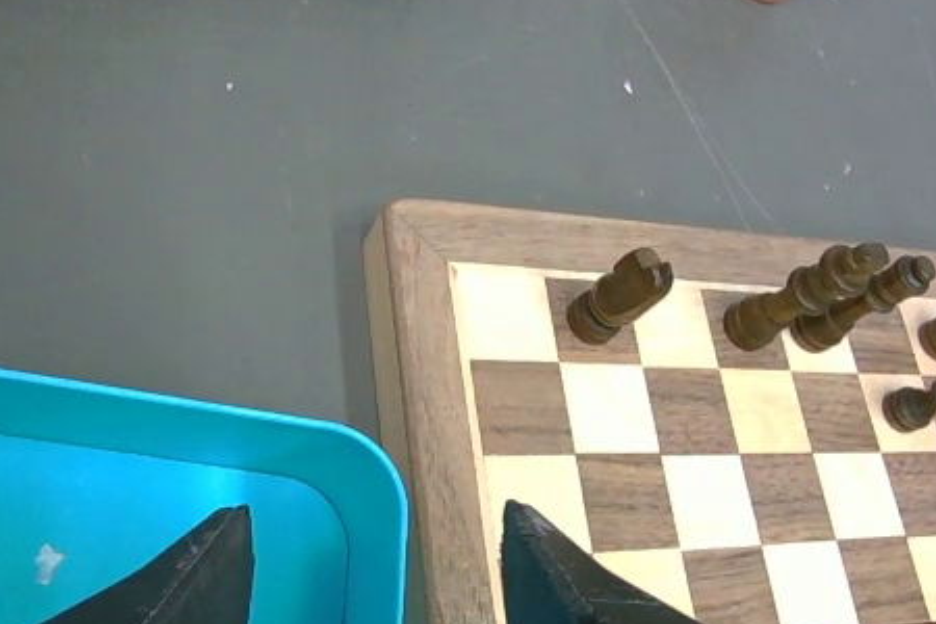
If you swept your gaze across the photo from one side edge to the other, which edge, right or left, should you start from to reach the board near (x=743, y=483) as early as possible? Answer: Right
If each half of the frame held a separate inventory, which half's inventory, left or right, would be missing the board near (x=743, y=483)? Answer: Left
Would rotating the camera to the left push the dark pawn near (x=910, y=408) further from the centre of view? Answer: Yes
